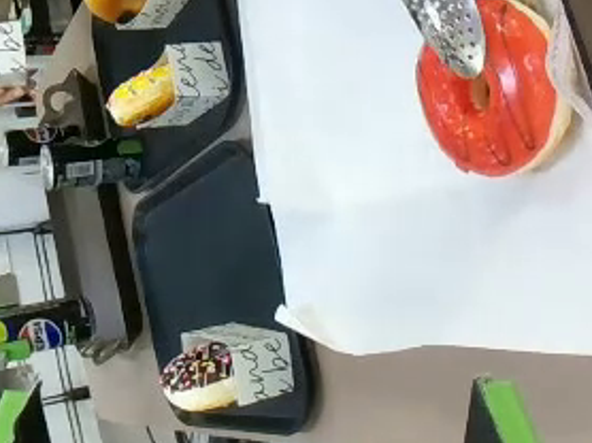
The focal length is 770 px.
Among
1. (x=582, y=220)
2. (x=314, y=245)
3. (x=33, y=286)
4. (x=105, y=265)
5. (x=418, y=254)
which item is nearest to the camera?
(x=582, y=220)

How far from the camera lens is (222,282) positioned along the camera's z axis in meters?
0.748

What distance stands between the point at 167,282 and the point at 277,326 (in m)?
0.233

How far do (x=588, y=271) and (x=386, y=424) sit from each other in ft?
0.810

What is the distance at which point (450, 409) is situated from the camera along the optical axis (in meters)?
0.495

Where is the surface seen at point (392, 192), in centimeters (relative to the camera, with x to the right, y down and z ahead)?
(6.1, -1.8, 48.4)

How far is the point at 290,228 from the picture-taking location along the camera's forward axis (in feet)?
1.830

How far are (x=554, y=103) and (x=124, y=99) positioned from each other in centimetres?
44.6

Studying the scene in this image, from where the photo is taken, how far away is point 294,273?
0.560m

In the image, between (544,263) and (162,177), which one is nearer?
(544,263)

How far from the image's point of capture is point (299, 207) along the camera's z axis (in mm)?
547

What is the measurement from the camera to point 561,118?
352 mm

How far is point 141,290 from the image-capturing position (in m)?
0.923

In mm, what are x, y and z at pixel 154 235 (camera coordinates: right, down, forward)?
(-161, 16, 868)

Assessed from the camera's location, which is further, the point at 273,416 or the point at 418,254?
the point at 273,416

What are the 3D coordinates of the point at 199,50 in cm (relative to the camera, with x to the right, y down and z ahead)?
(-8.6, -15.3, 67.2)

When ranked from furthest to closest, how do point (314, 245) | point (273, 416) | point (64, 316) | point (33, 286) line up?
point (33, 286) > point (64, 316) > point (273, 416) > point (314, 245)

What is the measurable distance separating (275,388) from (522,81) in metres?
0.368

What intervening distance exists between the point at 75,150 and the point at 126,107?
176mm

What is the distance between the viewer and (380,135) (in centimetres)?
47.5

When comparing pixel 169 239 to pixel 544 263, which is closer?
pixel 544 263

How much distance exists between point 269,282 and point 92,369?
0.617 meters

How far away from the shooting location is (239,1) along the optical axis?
1.920 ft
